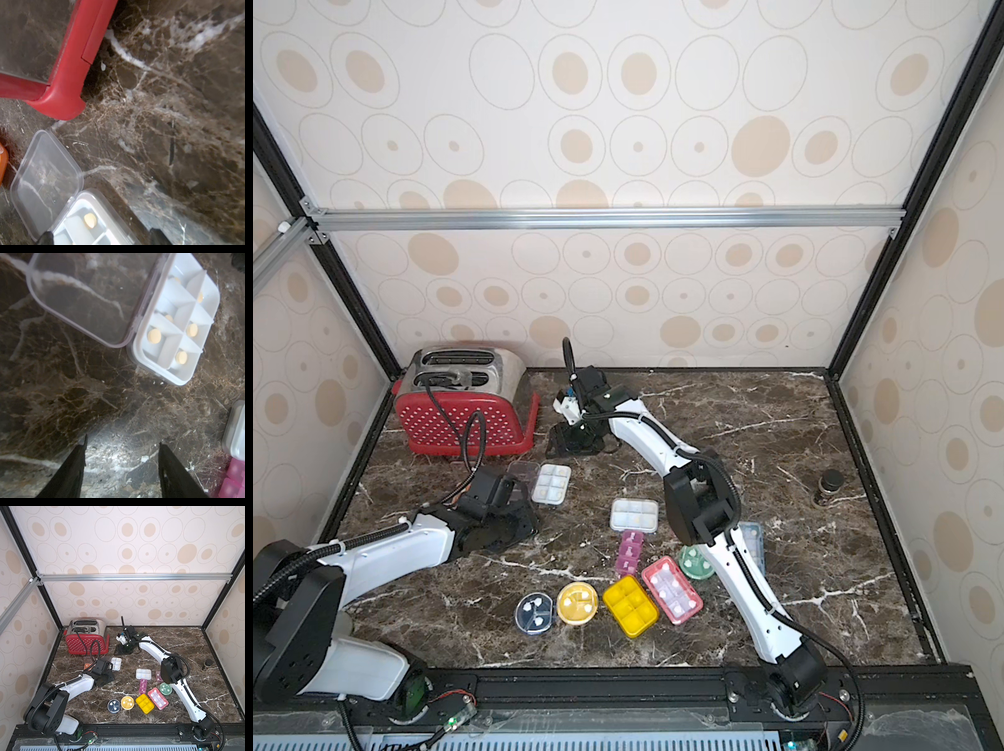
is the red toaster at [67, 71] more right than the gripper fingers
No

Going 4 centimetres along the direction the fingers point: short of the red toaster at [67, 71] still?
Yes

vertical offset, wrist-cam image, gripper line to the red toaster at [67, 71]
Don't use digits.
Eight centimetres up

